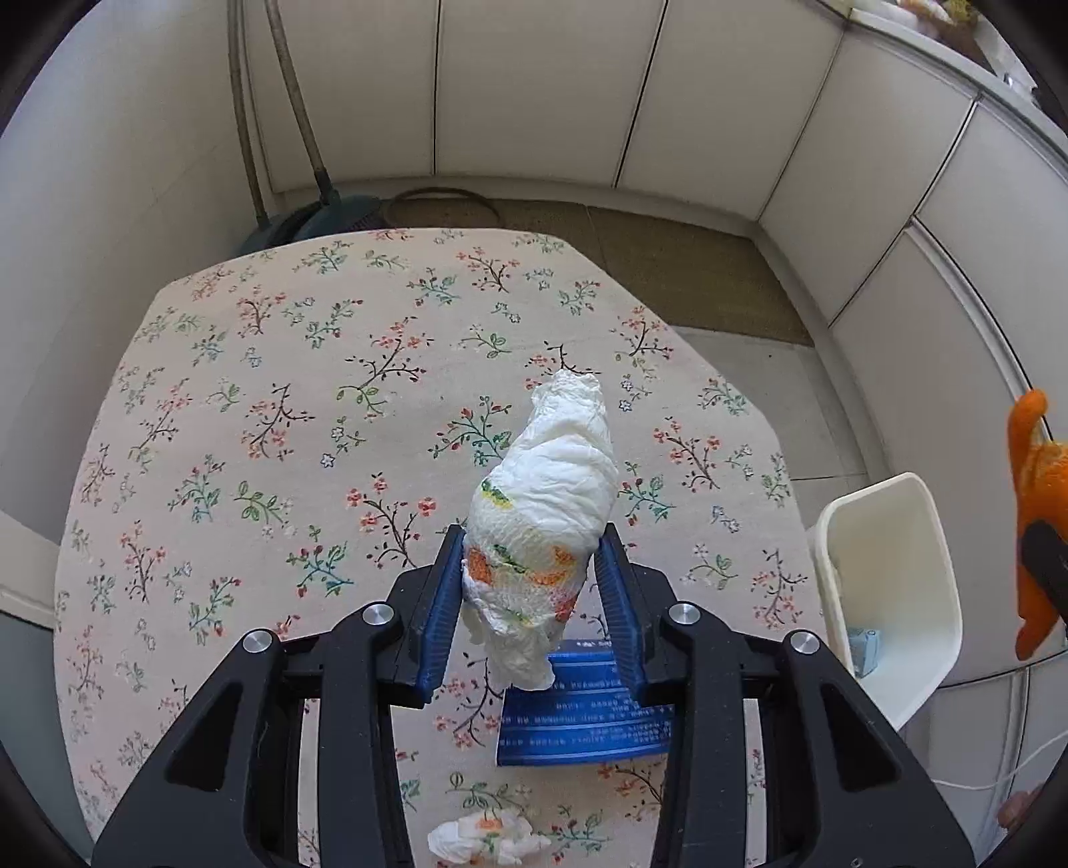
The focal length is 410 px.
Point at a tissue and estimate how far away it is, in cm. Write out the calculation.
Location: (539, 511)
Edge pixels: (472, 503), (596, 545)
Apparent size = sqrt((596 - 472)^2 + (545 - 503)^2) = 131 px
True size ≈ 3.4 cm
Distance = focal length * true size / apparent size = 410 * 3.4 / 131 = 10.6 cm
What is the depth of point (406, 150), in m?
0.674
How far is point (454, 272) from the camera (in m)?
0.310
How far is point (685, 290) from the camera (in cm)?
76.4
